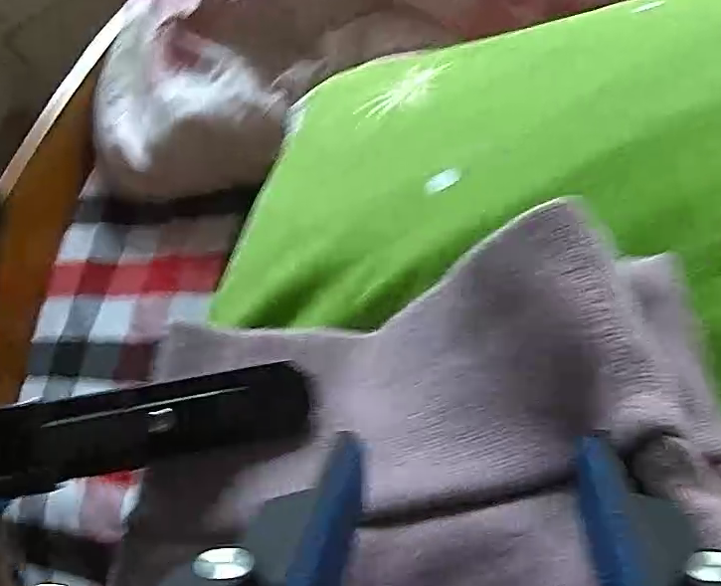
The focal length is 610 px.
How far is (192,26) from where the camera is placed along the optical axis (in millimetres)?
574

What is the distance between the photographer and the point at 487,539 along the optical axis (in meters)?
0.112

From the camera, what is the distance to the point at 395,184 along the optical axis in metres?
0.214

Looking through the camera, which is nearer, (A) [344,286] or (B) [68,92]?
(A) [344,286]

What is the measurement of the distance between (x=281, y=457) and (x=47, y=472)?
57 mm

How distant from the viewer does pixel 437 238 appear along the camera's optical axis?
17.9 cm

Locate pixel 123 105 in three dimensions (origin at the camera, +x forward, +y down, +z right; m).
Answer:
(0.600, -0.194, -0.257)

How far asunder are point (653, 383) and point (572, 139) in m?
0.093

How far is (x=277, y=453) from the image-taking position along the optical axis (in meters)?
0.147

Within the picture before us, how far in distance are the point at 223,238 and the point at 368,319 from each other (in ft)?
1.196

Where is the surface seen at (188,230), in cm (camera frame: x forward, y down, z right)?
(54.4, -5.6, -15.7)

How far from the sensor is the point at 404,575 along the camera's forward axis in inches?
4.58

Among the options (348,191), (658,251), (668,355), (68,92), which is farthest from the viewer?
(68,92)

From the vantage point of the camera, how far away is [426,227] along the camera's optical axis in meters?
0.186

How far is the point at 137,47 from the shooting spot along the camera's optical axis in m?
0.628

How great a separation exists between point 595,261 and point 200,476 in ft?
0.354

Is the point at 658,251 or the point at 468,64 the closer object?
the point at 658,251

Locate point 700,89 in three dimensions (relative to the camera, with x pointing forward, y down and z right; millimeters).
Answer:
(159, -63, 100)

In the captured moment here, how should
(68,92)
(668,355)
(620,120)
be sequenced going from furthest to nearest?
(68,92), (620,120), (668,355)

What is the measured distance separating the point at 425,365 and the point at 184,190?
1.524 feet

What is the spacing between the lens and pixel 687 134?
0.494ft

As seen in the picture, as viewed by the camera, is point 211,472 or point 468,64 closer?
point 211,472

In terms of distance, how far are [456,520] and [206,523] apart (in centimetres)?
6.6
